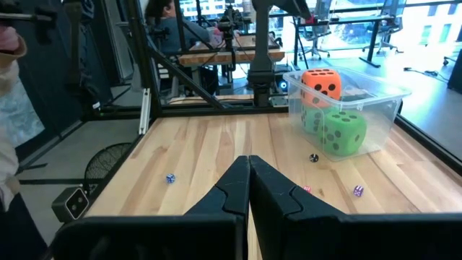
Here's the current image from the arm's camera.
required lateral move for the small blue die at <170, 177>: left
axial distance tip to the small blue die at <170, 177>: 0.338 metres
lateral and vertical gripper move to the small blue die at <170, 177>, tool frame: left 0.137 metres and down 0.220 metres
